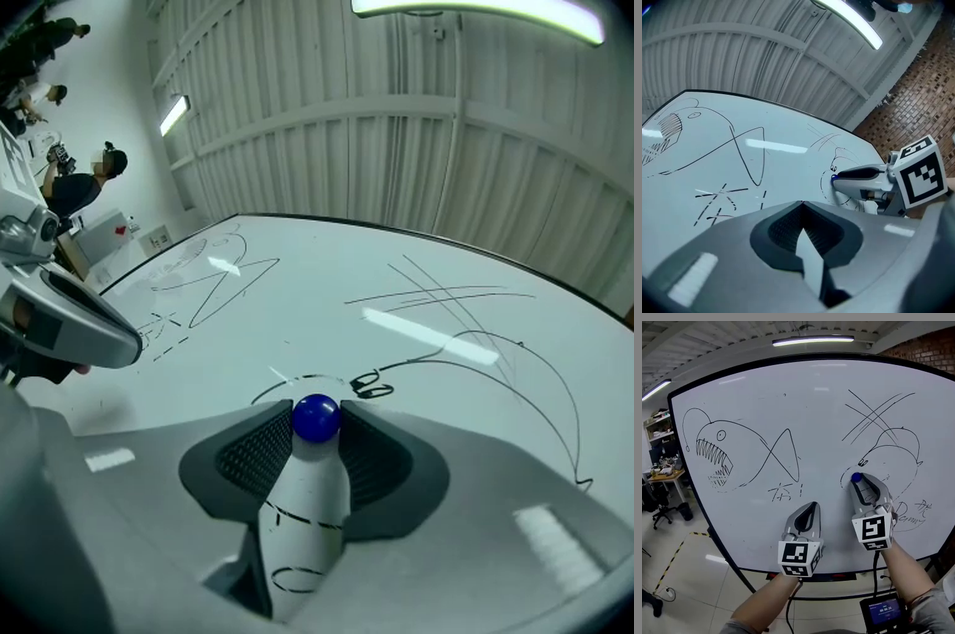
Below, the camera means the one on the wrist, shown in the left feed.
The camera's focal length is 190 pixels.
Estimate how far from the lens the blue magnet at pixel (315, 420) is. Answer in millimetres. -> 104 millimetres.
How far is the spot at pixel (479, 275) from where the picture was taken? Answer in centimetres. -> 19.2 centimetres.
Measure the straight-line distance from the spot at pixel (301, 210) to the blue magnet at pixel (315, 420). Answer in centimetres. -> 207.2 centimetres.
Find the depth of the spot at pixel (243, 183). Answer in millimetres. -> 1998 millimetres.
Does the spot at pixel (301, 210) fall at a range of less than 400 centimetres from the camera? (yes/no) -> Yes.
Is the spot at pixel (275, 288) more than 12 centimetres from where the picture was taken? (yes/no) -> Yes.
